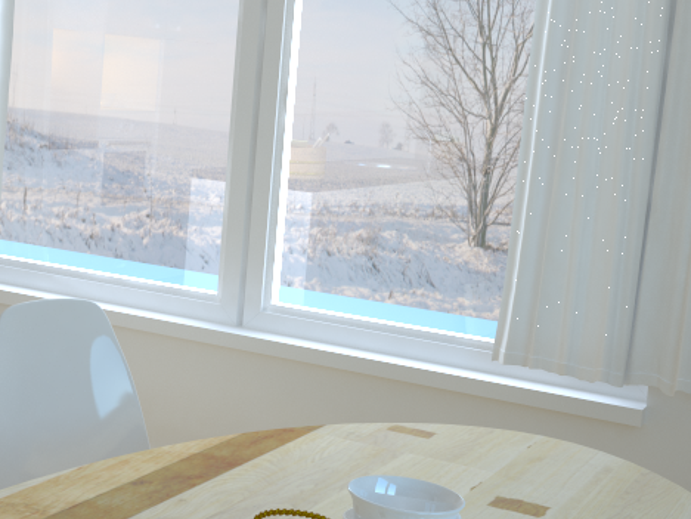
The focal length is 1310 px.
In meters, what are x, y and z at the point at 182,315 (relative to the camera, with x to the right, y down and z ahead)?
(-0.56, 0.19, 4.50)

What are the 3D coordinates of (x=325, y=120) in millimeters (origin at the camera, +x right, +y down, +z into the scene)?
(-66, -453, 4248)

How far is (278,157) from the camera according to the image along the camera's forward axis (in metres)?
4.31

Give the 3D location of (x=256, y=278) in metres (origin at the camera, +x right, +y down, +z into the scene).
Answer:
(-0.30, 0.06, 4.37)

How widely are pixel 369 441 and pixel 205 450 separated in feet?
1.10

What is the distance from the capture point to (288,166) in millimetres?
4317

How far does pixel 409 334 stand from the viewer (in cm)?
418

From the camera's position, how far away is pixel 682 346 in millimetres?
3621

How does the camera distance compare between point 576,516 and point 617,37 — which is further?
point 617,37

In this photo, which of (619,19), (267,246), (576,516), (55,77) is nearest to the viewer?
(576,516)

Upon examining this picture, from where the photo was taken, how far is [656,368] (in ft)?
12.1

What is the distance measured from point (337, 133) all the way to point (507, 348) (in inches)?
35.9

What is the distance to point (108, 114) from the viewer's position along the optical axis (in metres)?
4.60

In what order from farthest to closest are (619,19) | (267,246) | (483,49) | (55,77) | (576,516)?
(55,77)
(267,246)
(483,49)
(619,19)
(576,516)

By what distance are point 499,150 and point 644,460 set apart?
1.00 m

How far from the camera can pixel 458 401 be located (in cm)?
405

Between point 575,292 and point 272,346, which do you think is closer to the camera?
point 575,292

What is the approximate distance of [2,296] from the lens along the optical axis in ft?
15.4

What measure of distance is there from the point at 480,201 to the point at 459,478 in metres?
1.82

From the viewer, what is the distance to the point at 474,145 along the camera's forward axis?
4.04 metres

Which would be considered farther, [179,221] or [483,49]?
[179,221]

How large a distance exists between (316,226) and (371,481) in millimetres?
2564

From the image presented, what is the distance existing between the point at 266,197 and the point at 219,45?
55 cm
